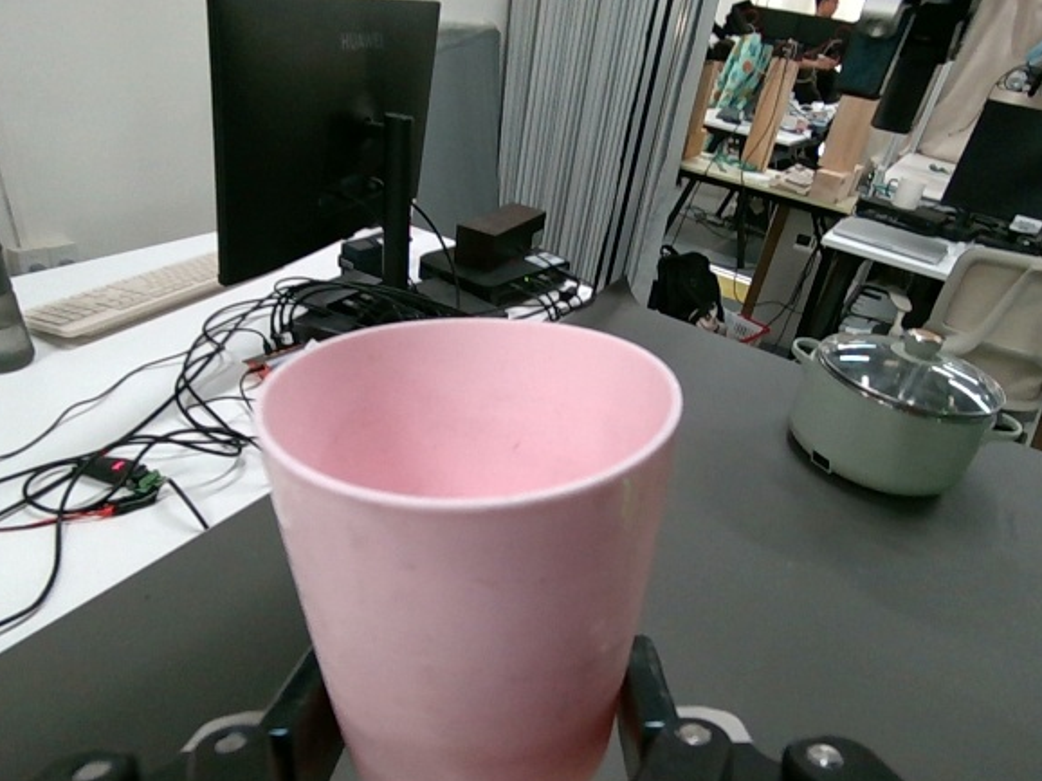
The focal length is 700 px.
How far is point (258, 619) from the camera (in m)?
0.617
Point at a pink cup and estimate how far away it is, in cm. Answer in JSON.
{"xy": [469, 469], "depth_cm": 16.0}
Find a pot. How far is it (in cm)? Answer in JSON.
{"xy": [893, 415], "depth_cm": 85.7}
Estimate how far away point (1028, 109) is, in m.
2.080
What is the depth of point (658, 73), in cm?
119.9
